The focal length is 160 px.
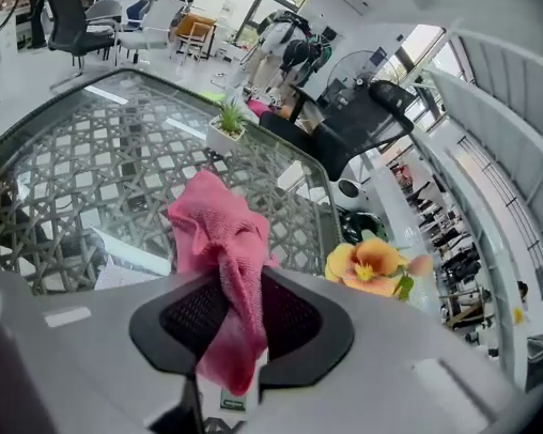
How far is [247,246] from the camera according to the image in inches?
4.12

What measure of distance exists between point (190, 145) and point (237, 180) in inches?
4.08

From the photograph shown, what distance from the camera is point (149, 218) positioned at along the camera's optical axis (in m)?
0.159

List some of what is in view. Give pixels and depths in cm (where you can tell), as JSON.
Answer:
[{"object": "glass-topped lattice table", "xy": [63, 161]}, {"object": "black office chair", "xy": [373, 119], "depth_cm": 81.6}, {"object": "orange flower", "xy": [370, 264], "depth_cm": 12.9}, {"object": "small potted plant", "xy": [230, 125], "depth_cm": 22.1}, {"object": "pink cloth", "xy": [219, 226], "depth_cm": 10.5}]

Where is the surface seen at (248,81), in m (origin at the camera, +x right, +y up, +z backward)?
(-0.200, 1.415, -1.320)

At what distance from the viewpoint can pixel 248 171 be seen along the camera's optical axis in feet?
0.957

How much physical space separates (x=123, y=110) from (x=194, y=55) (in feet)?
11.089

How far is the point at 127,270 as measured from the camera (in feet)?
0.354

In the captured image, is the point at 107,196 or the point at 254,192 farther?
the point at 254,192

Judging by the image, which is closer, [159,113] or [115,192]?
[115,192]

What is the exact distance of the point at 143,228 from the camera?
151 millimetres

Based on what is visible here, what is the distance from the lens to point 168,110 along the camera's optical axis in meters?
0.233

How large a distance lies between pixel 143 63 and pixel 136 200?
8.640 feet

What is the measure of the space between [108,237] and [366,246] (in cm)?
24.9

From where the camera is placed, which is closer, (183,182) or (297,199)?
(183,182)

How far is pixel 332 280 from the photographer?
13.7cm

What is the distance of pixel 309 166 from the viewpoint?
1.405 feet

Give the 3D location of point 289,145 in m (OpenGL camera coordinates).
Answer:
(0.052, 0.189, -0.408)
